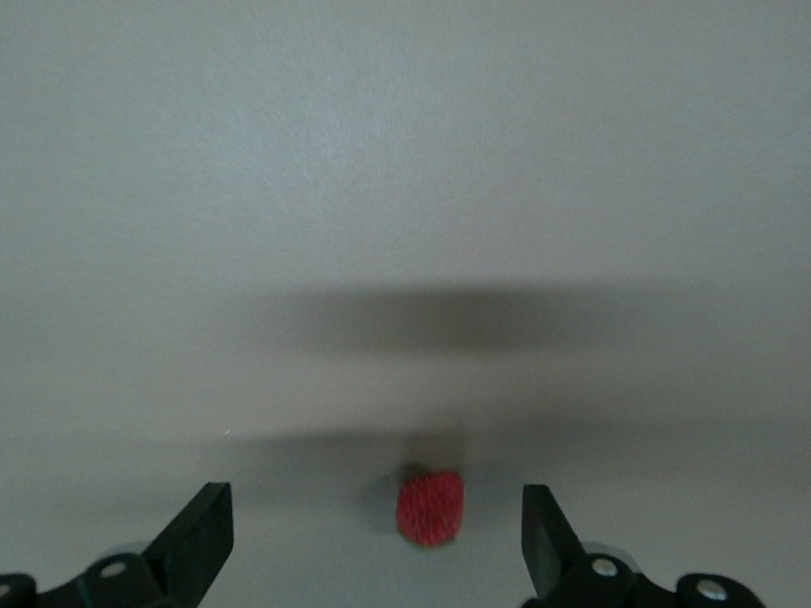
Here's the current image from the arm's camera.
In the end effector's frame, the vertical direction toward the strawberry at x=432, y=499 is down.
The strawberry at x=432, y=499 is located 0.06 m from the end effector's fingertips.
